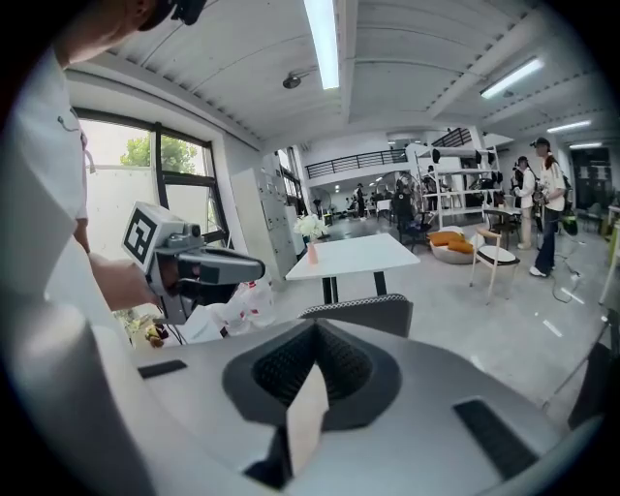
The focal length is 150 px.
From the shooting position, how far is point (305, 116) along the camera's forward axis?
2198 mm

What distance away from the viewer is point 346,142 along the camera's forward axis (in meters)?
3.74

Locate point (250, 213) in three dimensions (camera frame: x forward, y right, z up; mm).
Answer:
(1935, -923, 465)

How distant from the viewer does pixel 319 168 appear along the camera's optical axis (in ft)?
13.54

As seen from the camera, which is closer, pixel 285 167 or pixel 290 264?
pixel 290 264

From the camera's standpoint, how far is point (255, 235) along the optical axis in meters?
2.01

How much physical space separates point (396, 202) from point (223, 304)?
2962 millimetres

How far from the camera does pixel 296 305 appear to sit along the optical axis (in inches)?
69.62

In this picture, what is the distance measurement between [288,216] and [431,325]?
2708 mm

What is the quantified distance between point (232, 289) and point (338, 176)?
4417 mm

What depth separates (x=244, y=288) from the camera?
57.15 inches

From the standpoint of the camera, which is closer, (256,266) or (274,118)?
(256,266)

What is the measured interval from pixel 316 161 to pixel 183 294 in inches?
184.25

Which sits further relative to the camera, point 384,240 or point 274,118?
point 274,118

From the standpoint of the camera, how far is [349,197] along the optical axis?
14.095 feet

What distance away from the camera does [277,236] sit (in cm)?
223.2

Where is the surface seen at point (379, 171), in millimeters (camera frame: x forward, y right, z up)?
(3786, 1846, 2170)

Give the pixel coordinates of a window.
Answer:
[146, 170]
